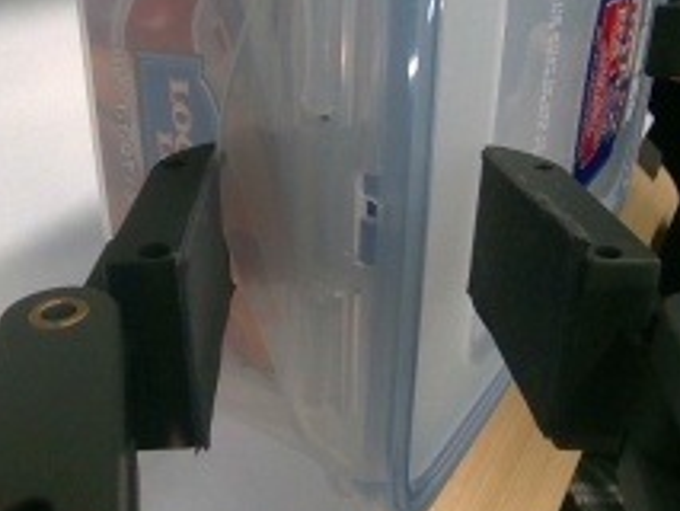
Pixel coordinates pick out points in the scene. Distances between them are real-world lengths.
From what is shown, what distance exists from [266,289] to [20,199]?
88 mm

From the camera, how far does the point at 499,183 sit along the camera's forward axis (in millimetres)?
105

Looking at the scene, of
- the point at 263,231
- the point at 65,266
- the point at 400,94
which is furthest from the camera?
the point at 65,266

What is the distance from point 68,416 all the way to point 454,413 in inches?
4.38

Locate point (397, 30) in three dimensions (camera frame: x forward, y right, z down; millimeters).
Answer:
(96, 8, -32)

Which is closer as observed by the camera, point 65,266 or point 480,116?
point 480,116

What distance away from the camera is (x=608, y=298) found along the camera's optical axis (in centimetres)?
8.2

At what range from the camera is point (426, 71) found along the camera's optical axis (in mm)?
101

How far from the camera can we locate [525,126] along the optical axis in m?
0.17

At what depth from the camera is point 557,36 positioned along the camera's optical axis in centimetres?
17.3

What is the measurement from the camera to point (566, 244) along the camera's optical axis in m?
0.09

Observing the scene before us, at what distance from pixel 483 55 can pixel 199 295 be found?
77 millimetres

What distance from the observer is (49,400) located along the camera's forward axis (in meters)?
0.06

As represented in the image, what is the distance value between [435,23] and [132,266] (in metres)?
0.06

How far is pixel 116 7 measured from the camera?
13.2 cm

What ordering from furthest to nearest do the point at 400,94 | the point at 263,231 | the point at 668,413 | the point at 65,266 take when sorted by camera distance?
1. the point at 65,266
2. the point at 263,231
3. the point at 400,94
4. the point at 668,413

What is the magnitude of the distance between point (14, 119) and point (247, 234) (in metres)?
0.10

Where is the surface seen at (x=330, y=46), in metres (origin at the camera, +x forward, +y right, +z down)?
(0.101, -0.002, -0.031)

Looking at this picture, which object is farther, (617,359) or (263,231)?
(263,231)

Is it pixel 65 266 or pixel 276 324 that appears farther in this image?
pixel 65 266

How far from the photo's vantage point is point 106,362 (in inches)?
2.64

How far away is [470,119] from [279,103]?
0.04m

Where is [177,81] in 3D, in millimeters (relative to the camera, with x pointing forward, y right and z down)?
(128, -31, -33)
